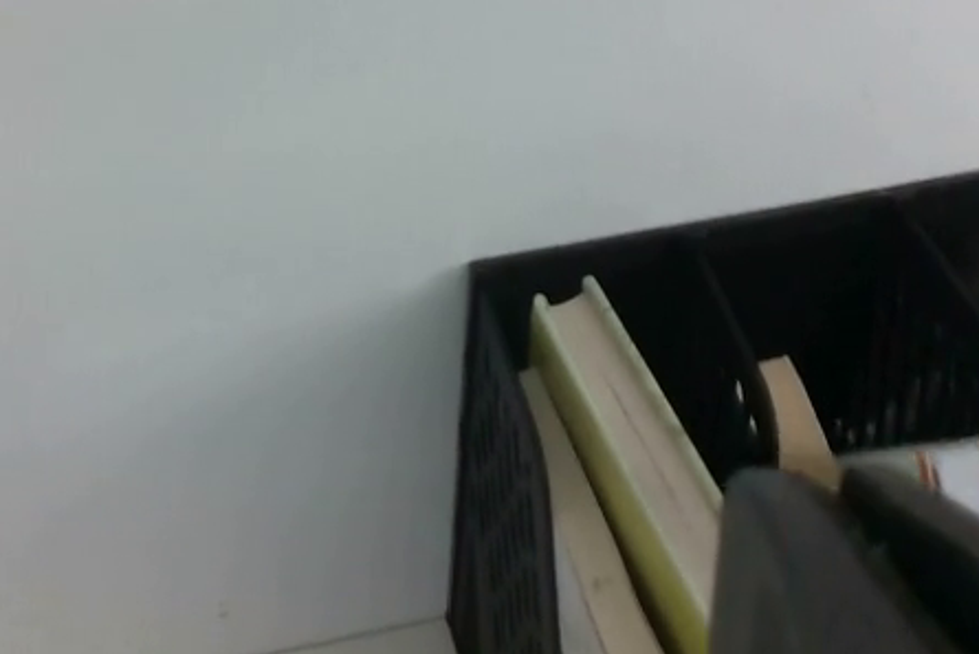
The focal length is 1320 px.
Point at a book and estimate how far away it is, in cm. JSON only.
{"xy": [656, 492], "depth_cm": 41.7}
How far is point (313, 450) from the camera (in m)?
0.550
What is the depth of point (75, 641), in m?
0.619
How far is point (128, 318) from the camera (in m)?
0.469
